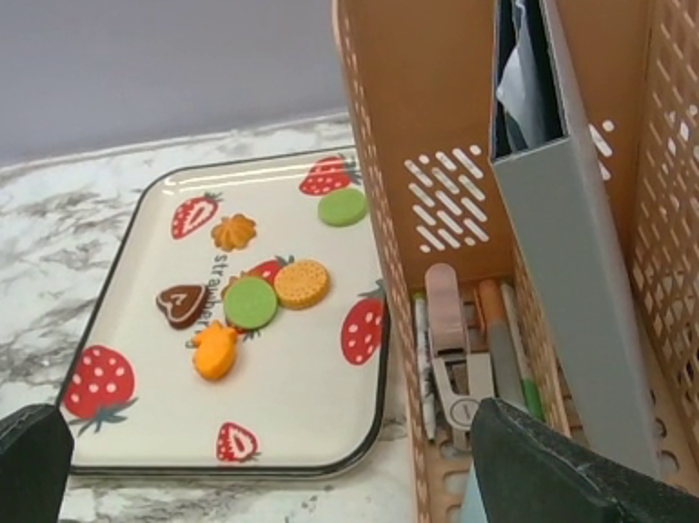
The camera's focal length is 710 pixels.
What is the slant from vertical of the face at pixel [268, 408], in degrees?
89°
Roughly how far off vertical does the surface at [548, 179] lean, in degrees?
1°
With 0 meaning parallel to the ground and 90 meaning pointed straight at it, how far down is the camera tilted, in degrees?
43°
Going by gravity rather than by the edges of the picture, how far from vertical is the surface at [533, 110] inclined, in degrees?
41°
